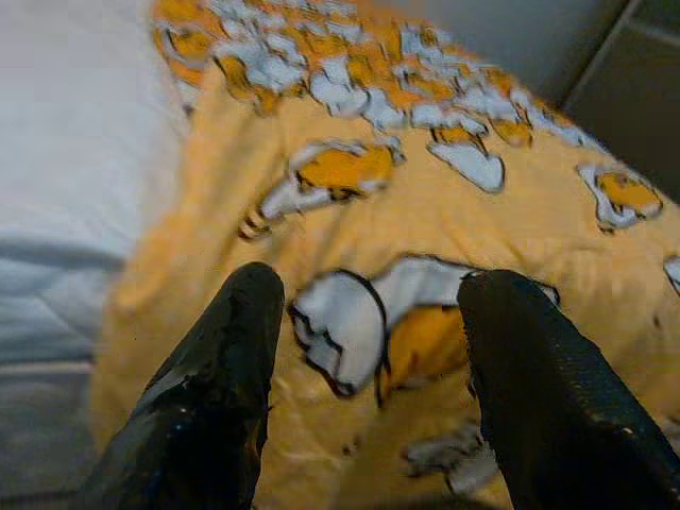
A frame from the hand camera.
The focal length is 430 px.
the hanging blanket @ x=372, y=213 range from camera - 0.424 m
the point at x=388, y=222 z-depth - 0.426 m
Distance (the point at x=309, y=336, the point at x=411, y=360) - 0.103 m
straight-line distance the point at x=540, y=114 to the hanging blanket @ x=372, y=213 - 0.657 m
